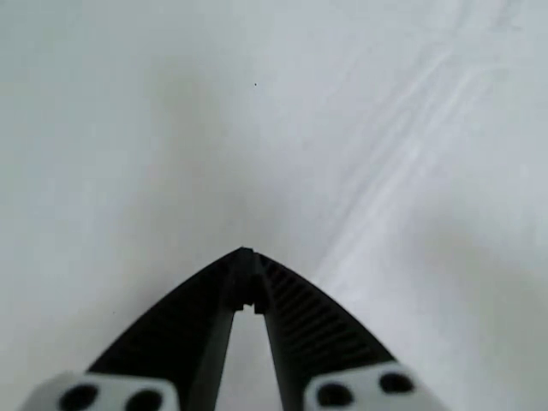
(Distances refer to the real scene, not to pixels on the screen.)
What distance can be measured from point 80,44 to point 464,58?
0.23 meters

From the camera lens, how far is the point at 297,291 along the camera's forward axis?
111 mm

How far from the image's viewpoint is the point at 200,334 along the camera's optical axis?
0.09m

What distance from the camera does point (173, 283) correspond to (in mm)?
194

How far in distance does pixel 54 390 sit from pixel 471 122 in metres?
0.20

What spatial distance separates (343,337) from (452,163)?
0.421 feet

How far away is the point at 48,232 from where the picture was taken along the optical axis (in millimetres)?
215

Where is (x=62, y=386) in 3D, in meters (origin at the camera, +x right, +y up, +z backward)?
(-0.040, -0.034, -0.073)

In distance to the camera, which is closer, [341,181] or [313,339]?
[313,339]

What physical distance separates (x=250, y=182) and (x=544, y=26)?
172mm

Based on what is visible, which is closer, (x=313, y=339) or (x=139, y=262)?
(x=313, y=339)

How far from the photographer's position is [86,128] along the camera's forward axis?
0.23 m

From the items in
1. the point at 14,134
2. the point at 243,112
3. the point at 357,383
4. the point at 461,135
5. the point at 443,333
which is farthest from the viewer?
the point at 14,134

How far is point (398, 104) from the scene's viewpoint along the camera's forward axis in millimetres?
200

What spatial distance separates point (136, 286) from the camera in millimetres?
197

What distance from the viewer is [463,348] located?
164 millimetres

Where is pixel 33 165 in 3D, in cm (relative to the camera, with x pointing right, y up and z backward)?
(-14.2, 2.3, -22.9)

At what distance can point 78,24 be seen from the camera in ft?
0.84

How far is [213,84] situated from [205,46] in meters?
0.03

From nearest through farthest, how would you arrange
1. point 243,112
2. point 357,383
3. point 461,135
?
point 357,383
point 461,135
point 243,112

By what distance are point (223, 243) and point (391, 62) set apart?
131 mm

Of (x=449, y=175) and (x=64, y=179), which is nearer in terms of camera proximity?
(x=449, y=175)

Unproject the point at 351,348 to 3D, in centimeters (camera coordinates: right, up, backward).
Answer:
(1.8, -3.3, -8.8)
